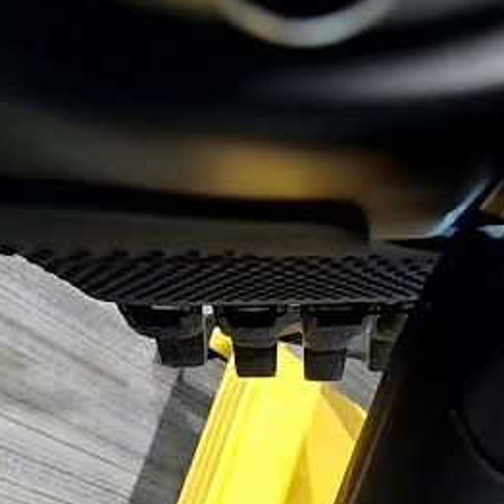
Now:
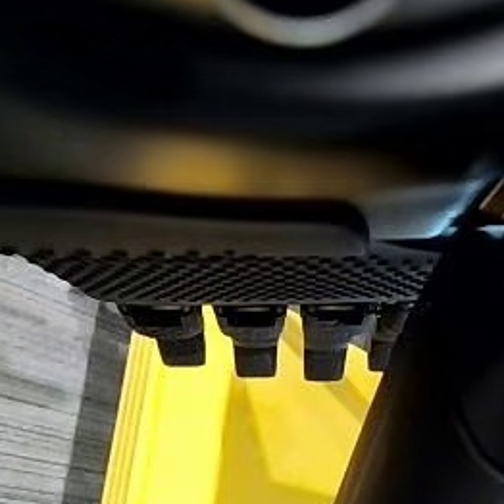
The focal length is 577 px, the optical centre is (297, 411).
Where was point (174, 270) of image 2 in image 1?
on the gripper
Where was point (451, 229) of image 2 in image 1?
on the gripper
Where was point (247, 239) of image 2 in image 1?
on the gripper
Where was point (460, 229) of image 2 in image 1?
on the gripper
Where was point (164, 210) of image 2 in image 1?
on the gripper
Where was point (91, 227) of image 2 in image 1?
on the gripper
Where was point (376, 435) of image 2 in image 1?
on the gripper
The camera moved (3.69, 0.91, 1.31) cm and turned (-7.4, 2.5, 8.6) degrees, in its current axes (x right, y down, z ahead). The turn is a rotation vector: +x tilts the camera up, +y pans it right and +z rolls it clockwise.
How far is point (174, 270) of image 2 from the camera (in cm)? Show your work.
Match in image 1: it moves with the camera, so can't triangulate
Estimated depth: about 8.2 cm
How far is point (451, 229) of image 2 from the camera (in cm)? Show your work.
Match in image 1: it moves with the camera, so can't triangulate
Estimated depth: about 6.7 cm
